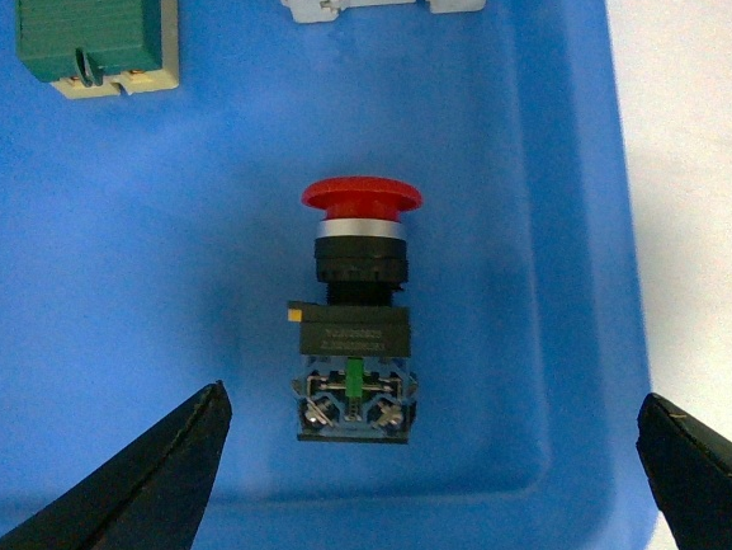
[request] How far apart, point to point, are the red-capped button located at (357, 319) and the glossy blue tray located at (533, 160)?
[reply] 8.7 cm
[request] Tell me which of the red-capped button located at (357, 319) and the spot at pixel (302, 70) is more distant from the lens.
[reply] The spot at pixel (302, 70)
[request] What's the camera's distance to the glossy blue tray located at (533, 160)?
[reply] 17.6 cm
[request] Which one is more distant from the lens: the spot at pixel (362, 23) or the spot at pixel (570, 391)?
[reply] The spot at pixel (362, 23)
